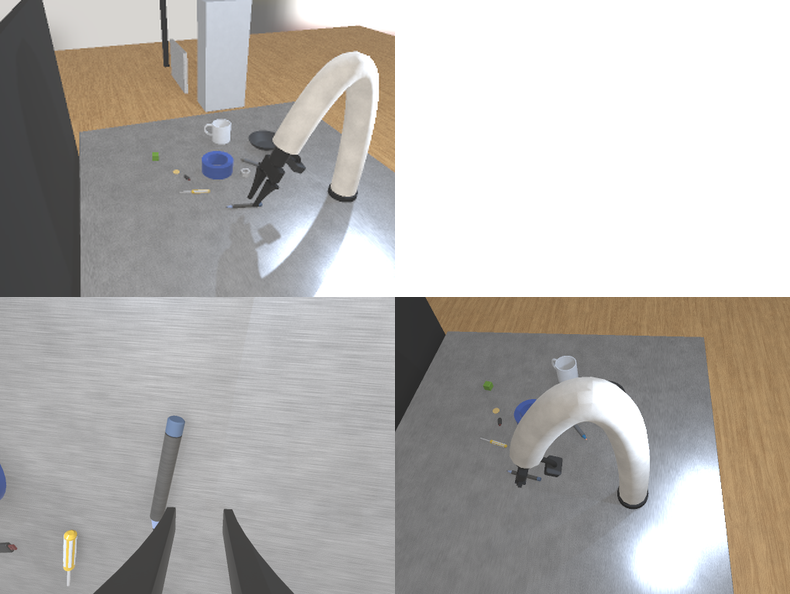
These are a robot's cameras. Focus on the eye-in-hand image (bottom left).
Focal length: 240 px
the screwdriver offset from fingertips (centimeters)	13.7 to the left, 8.1 down, 8.4 forward
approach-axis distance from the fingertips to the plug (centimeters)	10.8
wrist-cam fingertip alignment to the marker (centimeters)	2.5 to the left, 2.5 up
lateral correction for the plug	left
